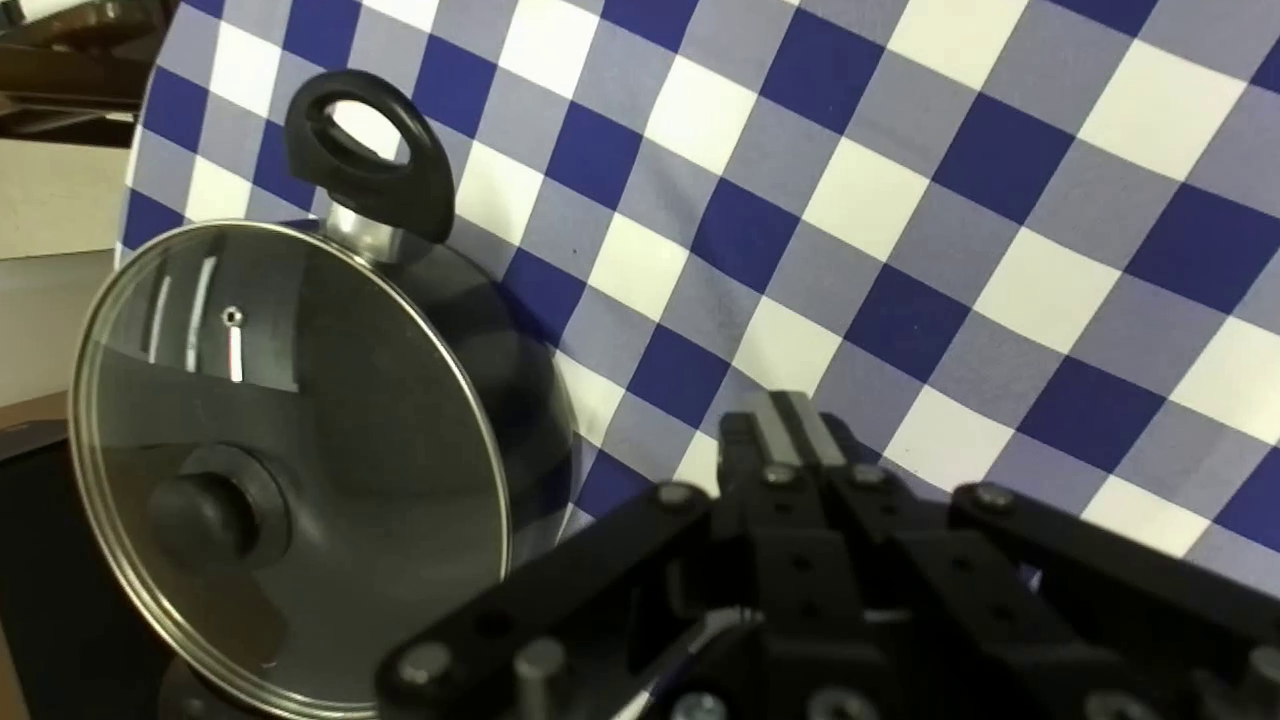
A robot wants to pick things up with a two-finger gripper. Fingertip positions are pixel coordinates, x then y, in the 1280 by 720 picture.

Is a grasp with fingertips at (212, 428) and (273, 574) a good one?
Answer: Yes

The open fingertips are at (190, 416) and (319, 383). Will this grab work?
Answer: No

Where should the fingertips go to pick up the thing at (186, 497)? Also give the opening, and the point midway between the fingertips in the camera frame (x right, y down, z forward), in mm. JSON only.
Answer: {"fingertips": [[236, 420], [256, 577]], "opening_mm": 77, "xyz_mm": [-178, 64, 333]}

